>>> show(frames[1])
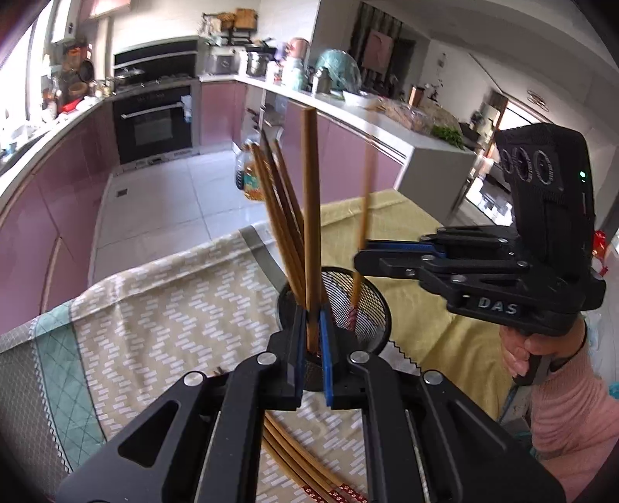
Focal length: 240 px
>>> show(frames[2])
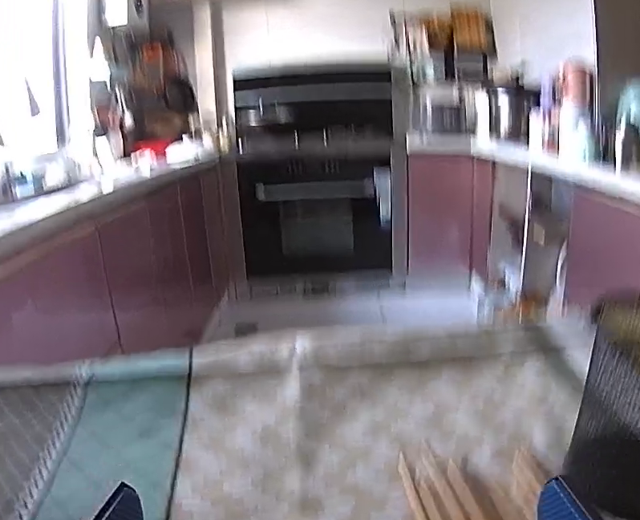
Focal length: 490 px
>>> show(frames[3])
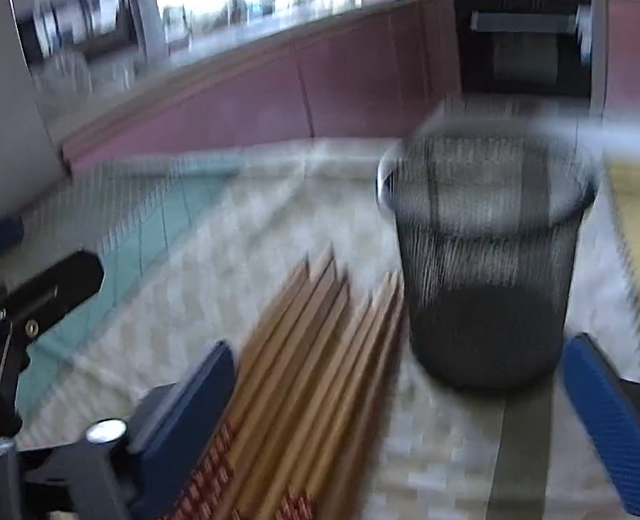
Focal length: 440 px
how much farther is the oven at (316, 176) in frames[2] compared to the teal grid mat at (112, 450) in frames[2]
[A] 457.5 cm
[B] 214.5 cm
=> B
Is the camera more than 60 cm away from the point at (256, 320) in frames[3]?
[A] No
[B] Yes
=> A
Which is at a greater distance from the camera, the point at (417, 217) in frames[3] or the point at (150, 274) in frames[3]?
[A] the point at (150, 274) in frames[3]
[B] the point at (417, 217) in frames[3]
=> A
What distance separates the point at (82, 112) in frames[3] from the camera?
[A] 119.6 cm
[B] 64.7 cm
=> B
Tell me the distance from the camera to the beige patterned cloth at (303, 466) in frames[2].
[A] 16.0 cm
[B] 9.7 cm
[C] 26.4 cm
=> C
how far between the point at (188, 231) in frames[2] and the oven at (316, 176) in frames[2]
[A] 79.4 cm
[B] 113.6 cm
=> A
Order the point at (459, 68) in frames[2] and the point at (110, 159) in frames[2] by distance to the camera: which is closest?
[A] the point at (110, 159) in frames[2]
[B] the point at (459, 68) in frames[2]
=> A
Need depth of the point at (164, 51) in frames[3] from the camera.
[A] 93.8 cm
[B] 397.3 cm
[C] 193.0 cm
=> A
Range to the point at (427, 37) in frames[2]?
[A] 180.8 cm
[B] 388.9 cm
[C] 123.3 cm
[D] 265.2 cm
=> D
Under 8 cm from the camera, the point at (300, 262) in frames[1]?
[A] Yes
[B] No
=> B
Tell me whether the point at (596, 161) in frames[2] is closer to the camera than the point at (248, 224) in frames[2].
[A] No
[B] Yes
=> B
